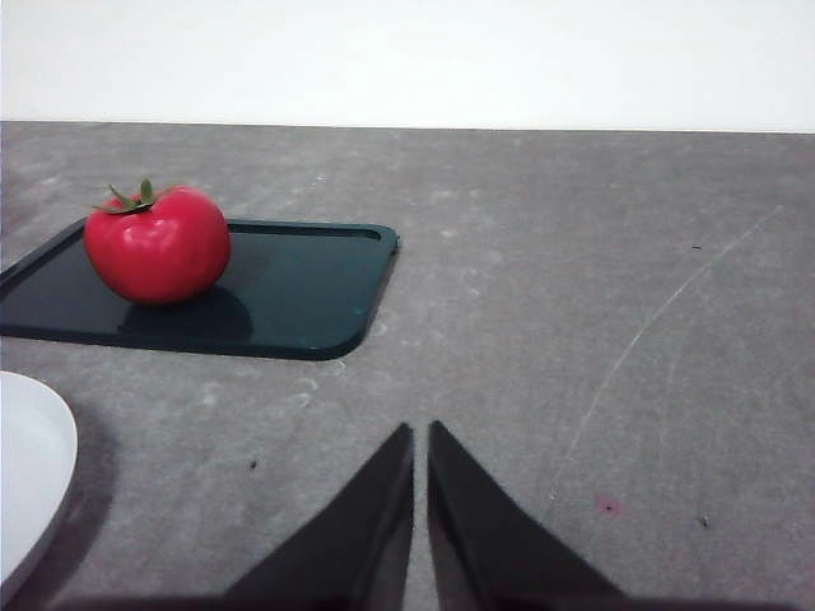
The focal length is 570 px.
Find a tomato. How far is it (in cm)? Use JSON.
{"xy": [157, 247], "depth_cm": 34.1}
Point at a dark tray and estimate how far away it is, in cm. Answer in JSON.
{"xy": [296, 295], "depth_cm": 38.5}
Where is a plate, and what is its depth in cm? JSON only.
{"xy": [38, 420], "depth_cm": 28.3}
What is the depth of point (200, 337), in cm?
34.2
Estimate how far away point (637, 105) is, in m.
0.654
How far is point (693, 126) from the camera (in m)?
0.659
